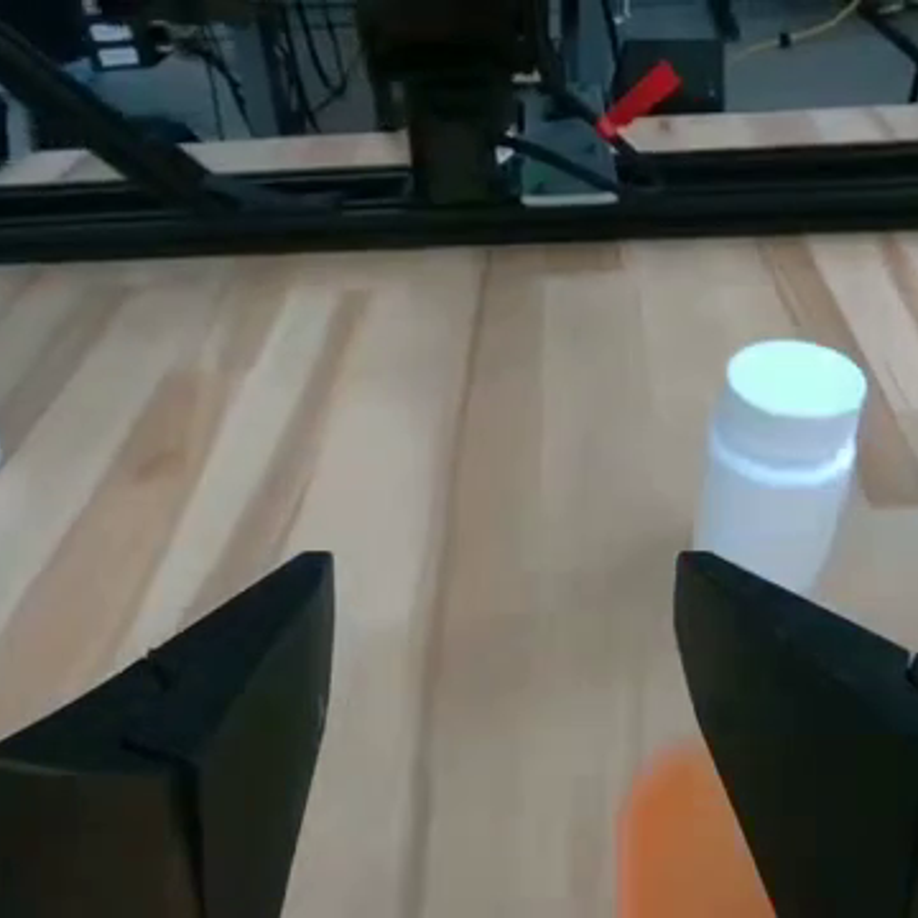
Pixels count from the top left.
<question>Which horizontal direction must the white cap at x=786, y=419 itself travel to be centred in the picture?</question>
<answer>left</answer>
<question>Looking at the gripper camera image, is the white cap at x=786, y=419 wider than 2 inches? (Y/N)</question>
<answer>N</answer>
